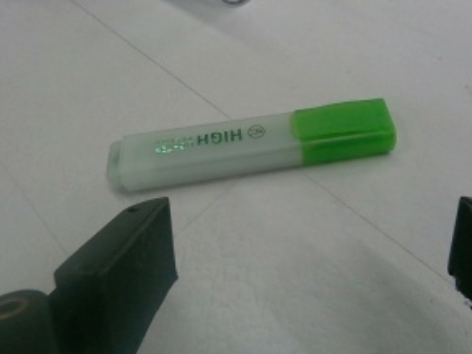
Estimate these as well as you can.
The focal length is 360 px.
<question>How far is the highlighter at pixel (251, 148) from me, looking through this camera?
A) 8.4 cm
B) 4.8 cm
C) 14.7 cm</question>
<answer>C</answer>
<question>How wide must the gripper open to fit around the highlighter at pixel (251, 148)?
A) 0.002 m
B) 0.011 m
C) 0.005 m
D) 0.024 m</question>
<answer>D</answer>
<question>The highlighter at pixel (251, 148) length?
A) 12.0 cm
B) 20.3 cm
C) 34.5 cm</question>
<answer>A</answer>
